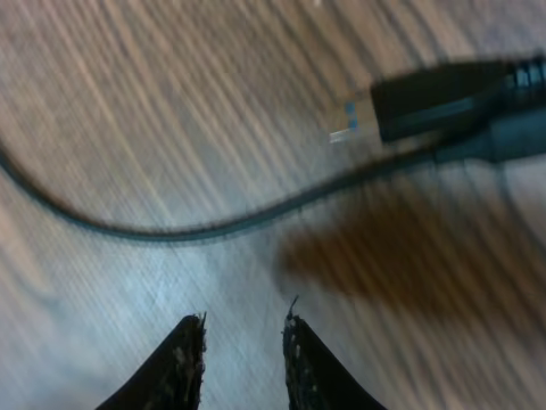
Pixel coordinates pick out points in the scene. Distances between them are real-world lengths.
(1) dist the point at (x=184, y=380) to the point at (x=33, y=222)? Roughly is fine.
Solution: 11 centimetres
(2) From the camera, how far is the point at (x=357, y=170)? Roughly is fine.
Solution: 11 centimetres
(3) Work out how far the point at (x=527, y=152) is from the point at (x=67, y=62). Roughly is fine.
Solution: 14 centimetres
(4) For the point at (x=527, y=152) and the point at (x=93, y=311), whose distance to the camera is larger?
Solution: the point at (x=93, y=311)
